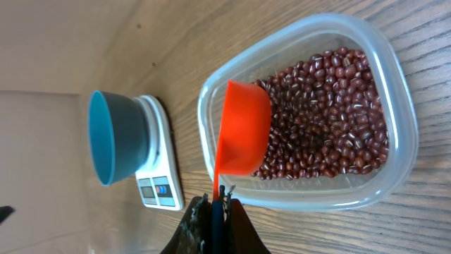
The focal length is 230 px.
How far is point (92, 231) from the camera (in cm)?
97.8
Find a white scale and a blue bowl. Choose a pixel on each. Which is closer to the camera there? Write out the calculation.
White scale: at (157, 179), depth ≈ 41.9 cm
Blue bowl: at (116, 121), depth ≈ 34.4 cm
Depths: 34.4 < 41.9
Closer to the camera: blue bowl
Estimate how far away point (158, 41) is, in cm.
43.1
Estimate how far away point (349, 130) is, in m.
0.162
